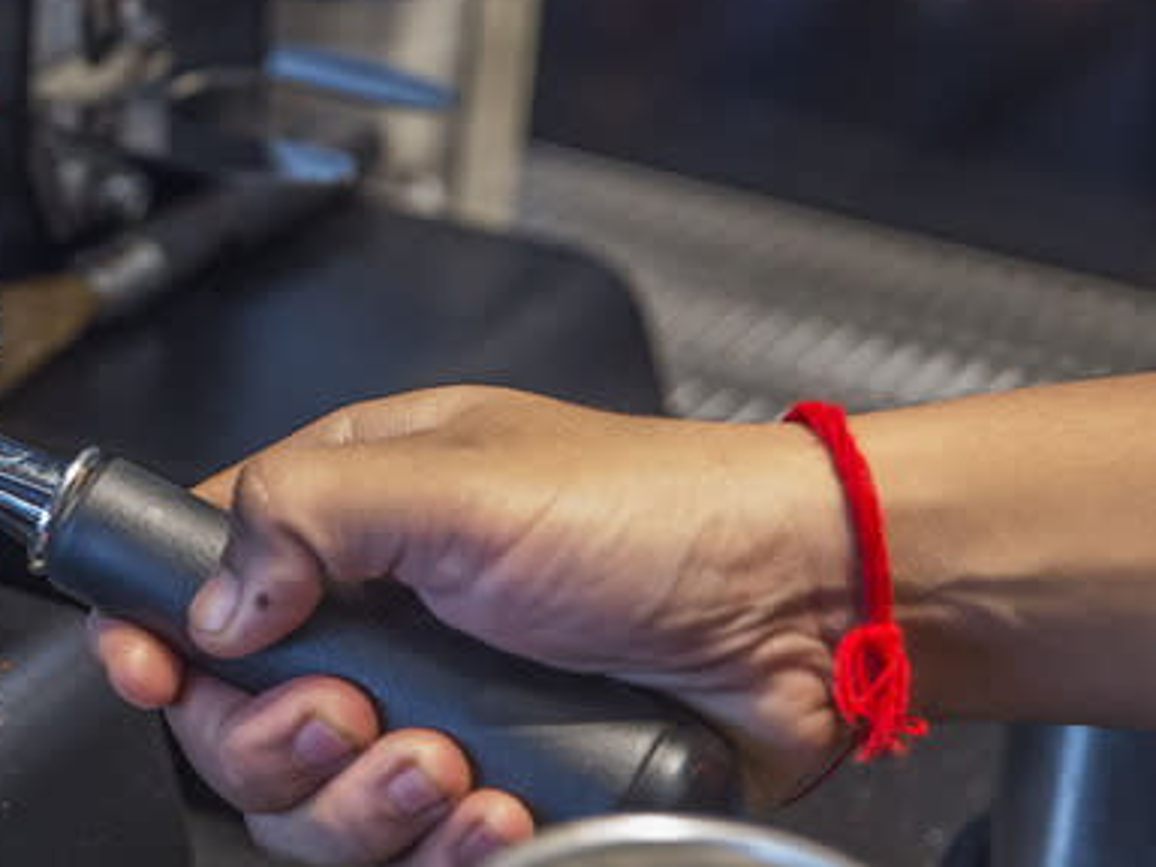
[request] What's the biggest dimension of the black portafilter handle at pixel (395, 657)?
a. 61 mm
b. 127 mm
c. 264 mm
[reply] b
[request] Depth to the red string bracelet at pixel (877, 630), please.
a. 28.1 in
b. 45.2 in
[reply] a
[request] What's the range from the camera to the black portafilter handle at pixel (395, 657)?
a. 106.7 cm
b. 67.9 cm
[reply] b
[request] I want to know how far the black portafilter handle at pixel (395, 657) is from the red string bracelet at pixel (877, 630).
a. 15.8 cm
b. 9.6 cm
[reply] b
